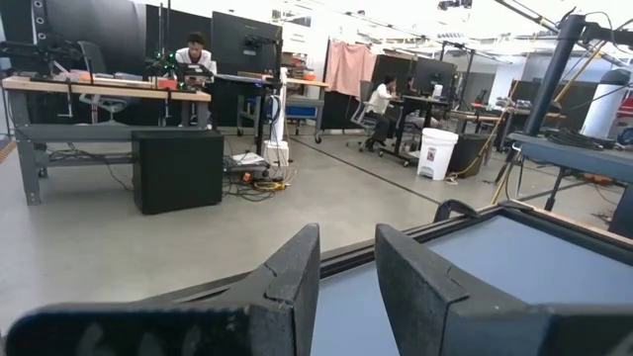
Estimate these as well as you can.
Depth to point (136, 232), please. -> approximately 2.102 meters
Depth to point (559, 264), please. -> approximately 0.537 meters
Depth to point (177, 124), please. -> approximately 3.012 meters
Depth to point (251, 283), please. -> approximately 0.066 meters
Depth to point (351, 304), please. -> approximately 0.378 meters
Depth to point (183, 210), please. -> approximately 2.474 meters
